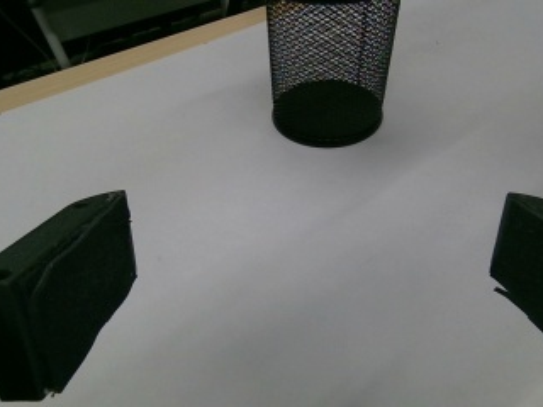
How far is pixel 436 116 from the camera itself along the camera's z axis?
272mm

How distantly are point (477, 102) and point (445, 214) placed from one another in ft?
0.426

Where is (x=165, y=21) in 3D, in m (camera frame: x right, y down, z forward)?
(-0.481, -0.829, 1.689)

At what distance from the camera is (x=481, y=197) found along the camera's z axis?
0.213 metres

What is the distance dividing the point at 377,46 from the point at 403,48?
0.533 feet

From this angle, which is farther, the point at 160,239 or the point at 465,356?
the point at 160,239

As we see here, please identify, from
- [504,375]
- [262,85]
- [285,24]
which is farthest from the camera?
[262,85]

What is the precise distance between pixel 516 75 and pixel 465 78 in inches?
1.74

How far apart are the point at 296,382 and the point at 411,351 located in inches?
2.02

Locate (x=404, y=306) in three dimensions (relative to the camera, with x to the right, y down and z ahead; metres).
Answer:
(0.063, 0.048, 0.170)

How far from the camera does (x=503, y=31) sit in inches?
14.36

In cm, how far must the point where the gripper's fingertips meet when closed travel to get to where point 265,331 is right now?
8.2

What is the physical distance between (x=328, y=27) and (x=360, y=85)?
45 mm

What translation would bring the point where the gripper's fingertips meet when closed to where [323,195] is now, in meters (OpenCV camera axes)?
(0.017, -0.007, 0.113)

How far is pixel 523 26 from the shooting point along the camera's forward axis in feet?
1.213

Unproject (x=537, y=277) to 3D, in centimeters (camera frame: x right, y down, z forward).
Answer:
(5.7, 1.6, 7.6)

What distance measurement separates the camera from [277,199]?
22.5cm

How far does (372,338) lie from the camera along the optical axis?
0.529 ft

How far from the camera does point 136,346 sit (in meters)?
0.168

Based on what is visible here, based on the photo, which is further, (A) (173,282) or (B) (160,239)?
(B) (160,239)

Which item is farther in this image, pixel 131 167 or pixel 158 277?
pixel 131 167

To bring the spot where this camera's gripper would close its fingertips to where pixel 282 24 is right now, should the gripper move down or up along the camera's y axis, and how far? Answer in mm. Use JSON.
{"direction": "up", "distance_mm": 105}

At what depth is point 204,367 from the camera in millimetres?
159

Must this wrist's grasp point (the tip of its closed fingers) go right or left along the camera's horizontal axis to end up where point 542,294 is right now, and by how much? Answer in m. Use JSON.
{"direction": "right", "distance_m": 0.042}

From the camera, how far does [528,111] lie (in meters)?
0.268

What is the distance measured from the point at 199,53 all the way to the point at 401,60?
0.649 ft

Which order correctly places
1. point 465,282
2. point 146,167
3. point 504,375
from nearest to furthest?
point 504,375 < point 465,282 < point 146,167
